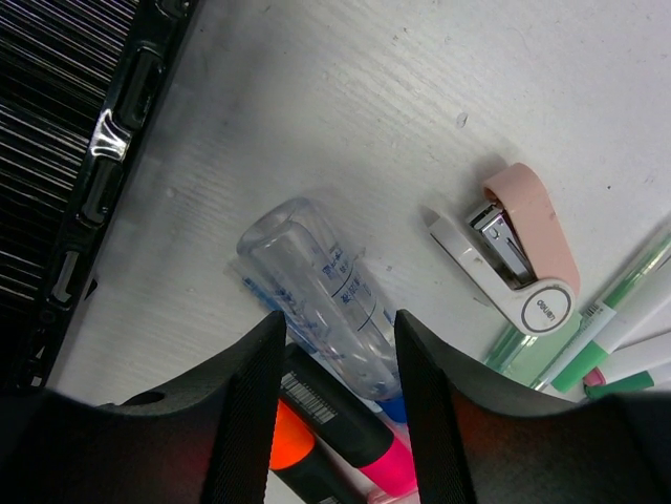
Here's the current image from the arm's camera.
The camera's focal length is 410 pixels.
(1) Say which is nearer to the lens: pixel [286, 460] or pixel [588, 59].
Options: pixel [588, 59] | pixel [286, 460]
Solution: pixel [588, 59]
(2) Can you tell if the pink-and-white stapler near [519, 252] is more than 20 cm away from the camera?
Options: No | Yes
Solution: No
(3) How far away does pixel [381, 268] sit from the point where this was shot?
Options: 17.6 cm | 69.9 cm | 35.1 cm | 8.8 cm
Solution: 17.6 cm
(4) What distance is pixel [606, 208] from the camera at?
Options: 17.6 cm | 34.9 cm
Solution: 17.6 cm
